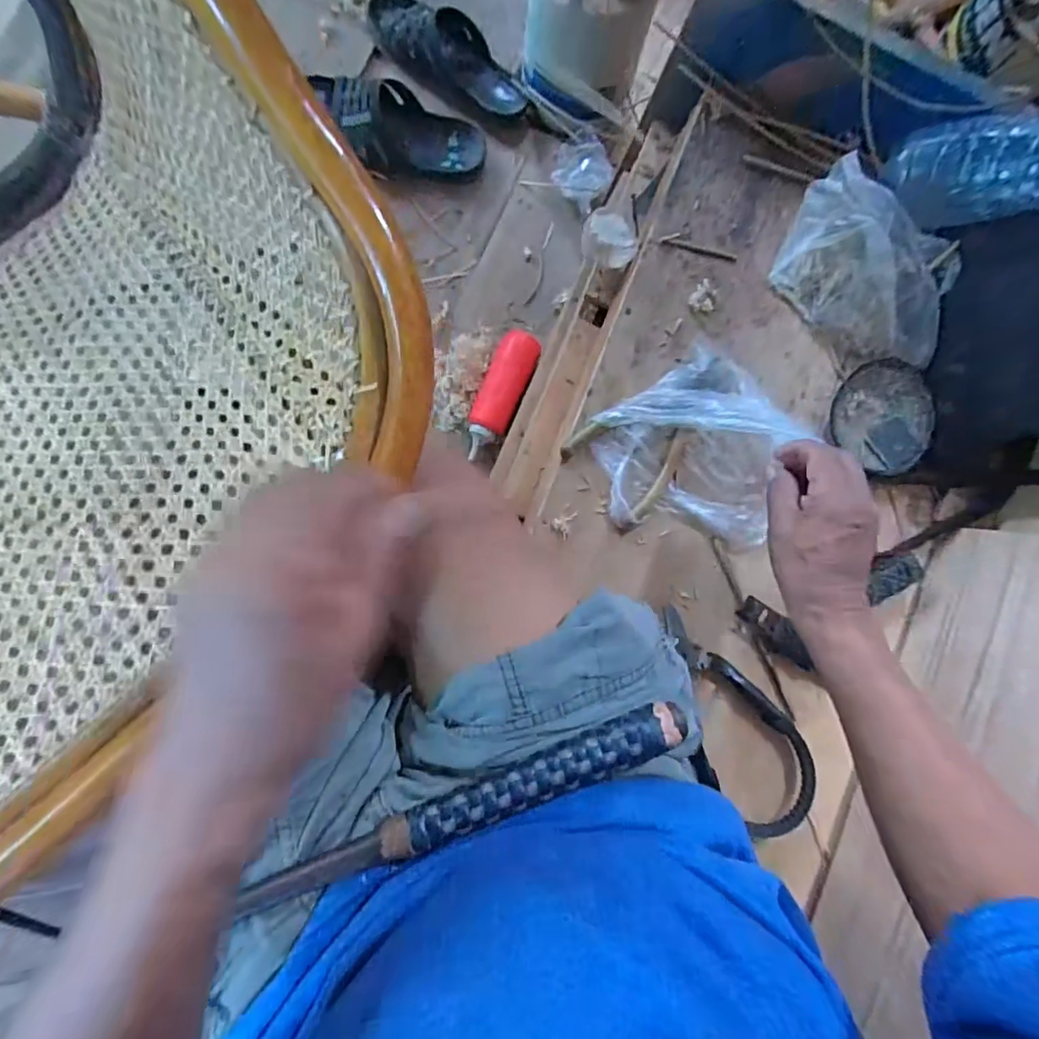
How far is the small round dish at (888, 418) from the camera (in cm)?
51.0
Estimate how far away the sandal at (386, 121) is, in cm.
75.0
